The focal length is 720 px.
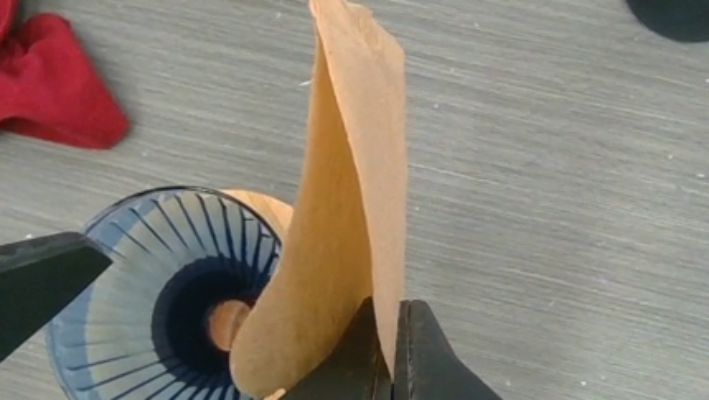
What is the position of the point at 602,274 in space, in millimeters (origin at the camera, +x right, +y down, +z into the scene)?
(153, 46, 427)

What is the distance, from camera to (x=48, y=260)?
0.165 meters

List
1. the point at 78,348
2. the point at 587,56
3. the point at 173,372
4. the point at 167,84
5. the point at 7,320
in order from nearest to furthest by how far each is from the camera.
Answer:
the point at 7,320, the point at 78,348, the point at 173,372, the point at 587,56, the point at 167,84

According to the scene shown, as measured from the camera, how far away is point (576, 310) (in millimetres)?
424

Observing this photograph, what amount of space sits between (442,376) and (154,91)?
1.462ft

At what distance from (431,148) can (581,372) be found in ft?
0.553

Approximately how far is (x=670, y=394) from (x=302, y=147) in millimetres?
276

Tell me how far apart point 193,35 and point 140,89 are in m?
0.053

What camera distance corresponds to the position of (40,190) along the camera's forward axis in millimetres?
501

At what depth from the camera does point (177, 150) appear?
49.2 centimetres

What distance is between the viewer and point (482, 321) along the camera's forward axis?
1.416 feet

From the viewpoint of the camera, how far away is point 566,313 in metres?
0.425

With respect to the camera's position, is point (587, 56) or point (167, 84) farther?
point (167, 84)

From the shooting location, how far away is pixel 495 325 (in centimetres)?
43.0

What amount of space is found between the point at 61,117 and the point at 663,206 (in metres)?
0.383

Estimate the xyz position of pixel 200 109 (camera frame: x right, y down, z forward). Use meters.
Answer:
(-0.104, -0.061, 0.497)

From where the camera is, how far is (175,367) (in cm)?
30.6

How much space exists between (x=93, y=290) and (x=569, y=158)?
0.973ft

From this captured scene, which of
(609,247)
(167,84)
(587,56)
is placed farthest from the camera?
(167,84)

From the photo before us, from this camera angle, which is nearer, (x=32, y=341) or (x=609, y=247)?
(x=609, y=247)

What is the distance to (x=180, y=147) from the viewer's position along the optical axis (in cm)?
49.3

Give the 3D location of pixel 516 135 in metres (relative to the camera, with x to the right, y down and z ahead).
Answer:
(0.106, -0.041, 0.457)

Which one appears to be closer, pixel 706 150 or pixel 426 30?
pixel 706 150
